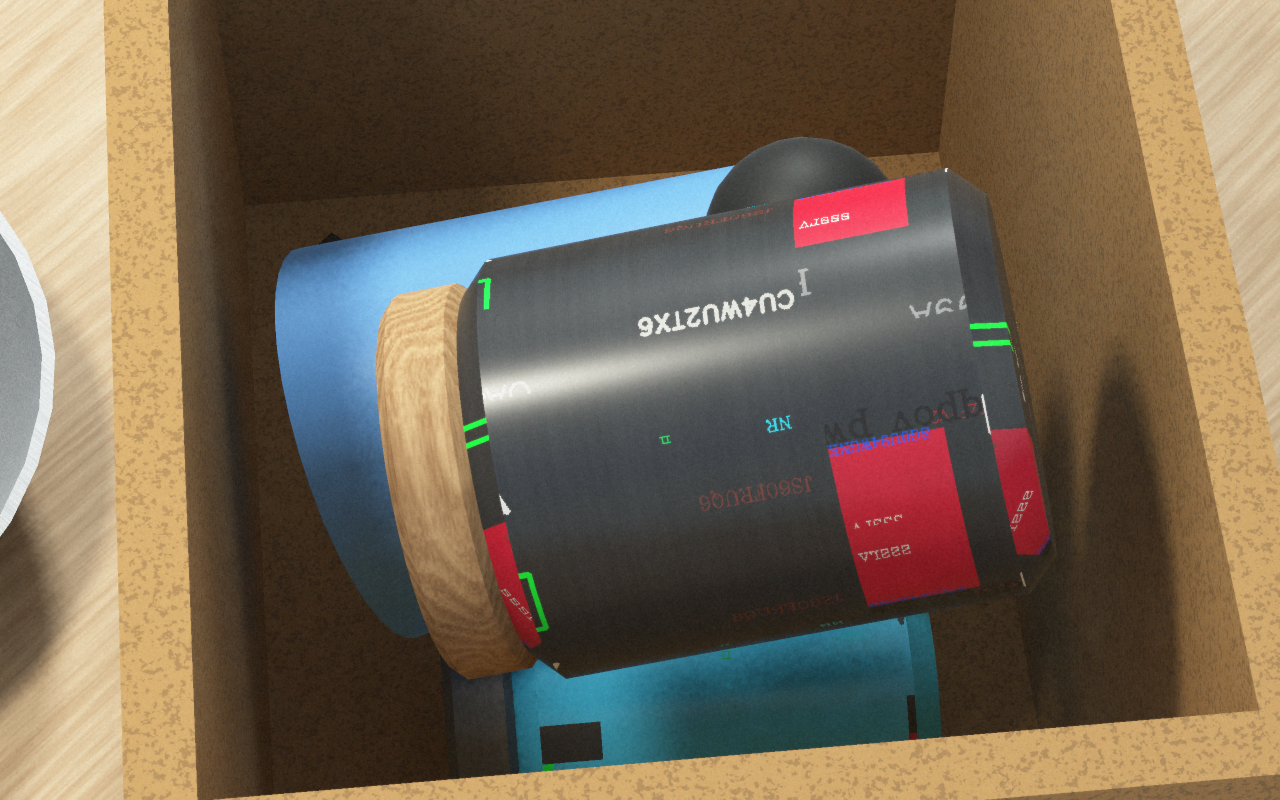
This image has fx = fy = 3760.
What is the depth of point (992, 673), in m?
0.875
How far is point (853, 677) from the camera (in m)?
0.808
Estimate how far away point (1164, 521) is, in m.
0.694
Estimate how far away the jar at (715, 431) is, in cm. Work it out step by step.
Physical size ≈ 11.4 cm
Opposite edges: (390, 494), (1025, 373)
Size in pixels = sqrt((1025 - 390)^2 + (494 - 373)^2) = 646 px
Depth = focal length * physical size / size in pixels = 3760 * 11.4 / 646 = 66.4 cm
